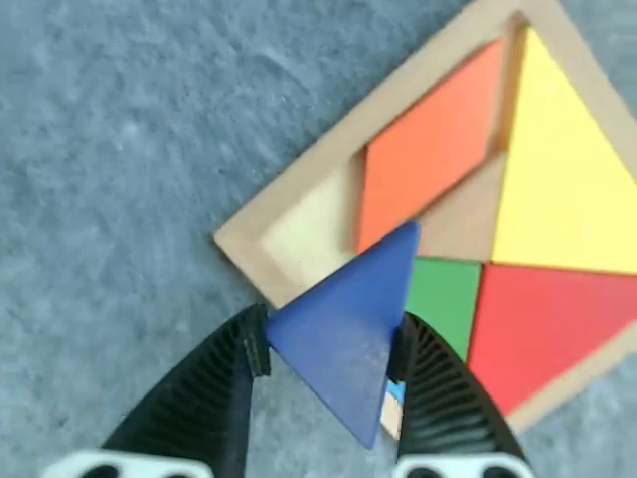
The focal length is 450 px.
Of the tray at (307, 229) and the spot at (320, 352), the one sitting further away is the tray at (307, 229).
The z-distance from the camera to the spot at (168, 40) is 13.6 cm.
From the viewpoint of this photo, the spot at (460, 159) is 13.7 cm away.
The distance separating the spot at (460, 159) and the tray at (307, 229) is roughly 5.1 cm.
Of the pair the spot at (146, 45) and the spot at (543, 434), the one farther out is the spot at (543, 434).
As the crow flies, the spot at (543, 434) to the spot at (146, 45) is 19.0 cm.
